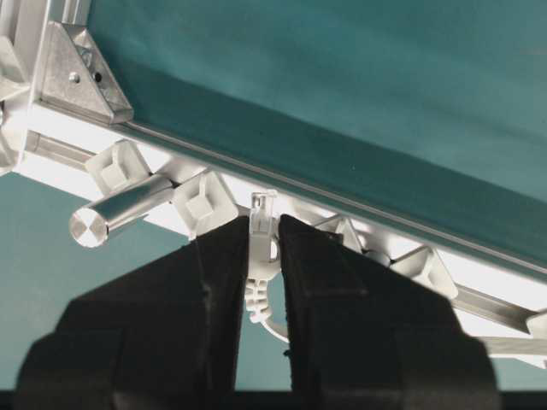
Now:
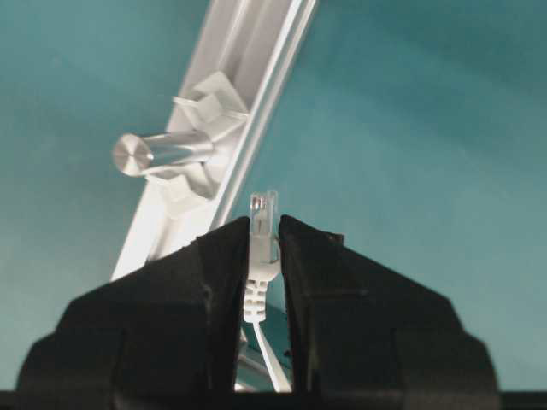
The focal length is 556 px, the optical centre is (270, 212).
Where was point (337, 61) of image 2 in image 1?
out of view
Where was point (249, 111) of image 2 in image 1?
out of view
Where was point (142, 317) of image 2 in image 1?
on the gripper
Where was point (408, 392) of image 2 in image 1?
on the gripper
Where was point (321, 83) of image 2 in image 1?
out of view
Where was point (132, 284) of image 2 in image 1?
on the gripper
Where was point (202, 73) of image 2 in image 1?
out of view
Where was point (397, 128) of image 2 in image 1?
out of view
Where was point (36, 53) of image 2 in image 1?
out of view
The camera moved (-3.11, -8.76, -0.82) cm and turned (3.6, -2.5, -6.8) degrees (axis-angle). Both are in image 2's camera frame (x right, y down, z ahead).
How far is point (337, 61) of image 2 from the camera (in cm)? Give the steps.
In image 1: out of view, so can't triangulate
Depth by eye ≈ 21.5 cm
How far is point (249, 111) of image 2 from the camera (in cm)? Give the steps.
In image 1: out of view, so can't triangulate
Depth by eye ≈ 19.4 cm
